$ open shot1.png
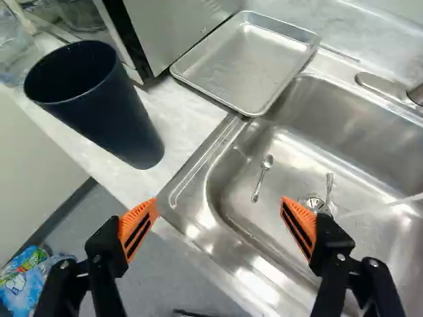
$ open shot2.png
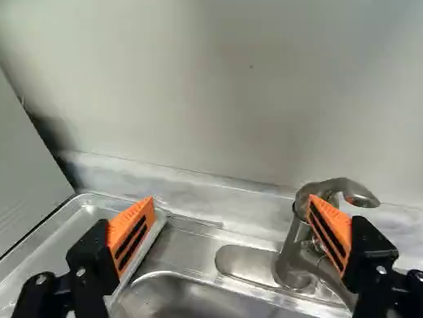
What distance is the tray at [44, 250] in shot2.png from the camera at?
Looks like 39.0 centimetres.

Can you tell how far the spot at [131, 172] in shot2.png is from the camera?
43.0 centimetres.

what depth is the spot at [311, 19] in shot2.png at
It's about 20.1 centimetres away.

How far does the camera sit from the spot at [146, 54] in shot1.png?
Depth: 27.8 centimetres.

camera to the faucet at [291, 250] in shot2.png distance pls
Maybe 24.9 centimetres.

